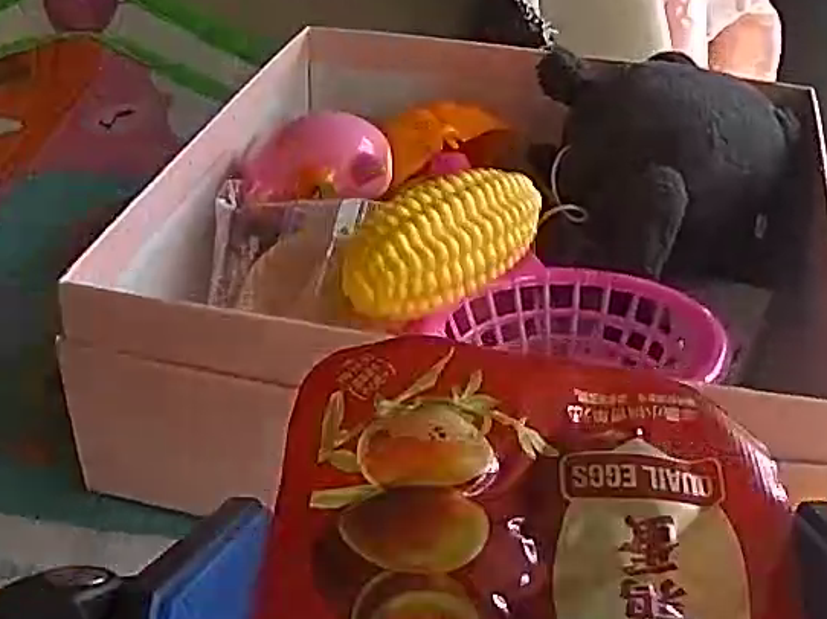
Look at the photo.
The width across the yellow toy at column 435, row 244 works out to 33 mm.
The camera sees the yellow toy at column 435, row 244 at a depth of 288 mm.
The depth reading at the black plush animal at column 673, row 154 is 348 mm.
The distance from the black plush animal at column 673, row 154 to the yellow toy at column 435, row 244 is 95 mm.
